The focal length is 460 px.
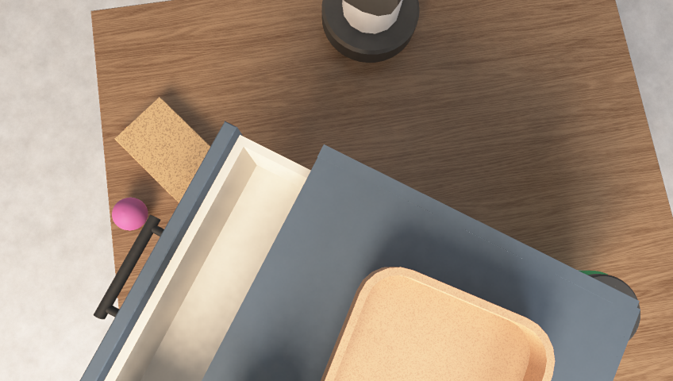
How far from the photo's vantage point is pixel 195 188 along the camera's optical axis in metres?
0.39

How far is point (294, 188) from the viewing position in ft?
1.63

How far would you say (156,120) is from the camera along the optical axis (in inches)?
24.32

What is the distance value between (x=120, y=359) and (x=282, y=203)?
207mm

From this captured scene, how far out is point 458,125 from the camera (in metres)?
0.65

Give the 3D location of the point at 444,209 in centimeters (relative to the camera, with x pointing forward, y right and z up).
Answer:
(37.8, 8.8, -1.5)

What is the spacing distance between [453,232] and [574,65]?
0.44m

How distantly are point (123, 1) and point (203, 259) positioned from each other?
4.347 feet

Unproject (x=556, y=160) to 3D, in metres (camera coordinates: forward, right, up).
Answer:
(0.647, 0.308, 0.042)

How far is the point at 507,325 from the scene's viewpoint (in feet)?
1.19

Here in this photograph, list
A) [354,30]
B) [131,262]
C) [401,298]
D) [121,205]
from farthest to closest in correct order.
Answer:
[354,30]
[121,205]
[131,262]
[401,298]

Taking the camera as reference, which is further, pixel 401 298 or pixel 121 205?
pixel 121 205

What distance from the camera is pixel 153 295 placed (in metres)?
0.40

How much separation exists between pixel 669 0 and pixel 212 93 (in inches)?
64.00

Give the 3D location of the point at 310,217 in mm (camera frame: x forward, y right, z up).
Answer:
(375, -21, -22)

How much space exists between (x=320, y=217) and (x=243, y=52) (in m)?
0.38

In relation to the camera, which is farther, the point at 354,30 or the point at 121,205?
the point at 354,30

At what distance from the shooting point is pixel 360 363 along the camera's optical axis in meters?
0.36

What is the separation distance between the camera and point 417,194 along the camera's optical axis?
0.38 metres

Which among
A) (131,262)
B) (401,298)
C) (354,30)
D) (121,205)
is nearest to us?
(401,298)

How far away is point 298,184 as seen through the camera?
487mm

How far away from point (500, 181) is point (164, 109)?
468 millimetres

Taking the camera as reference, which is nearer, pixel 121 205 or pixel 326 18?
pixel 121 205
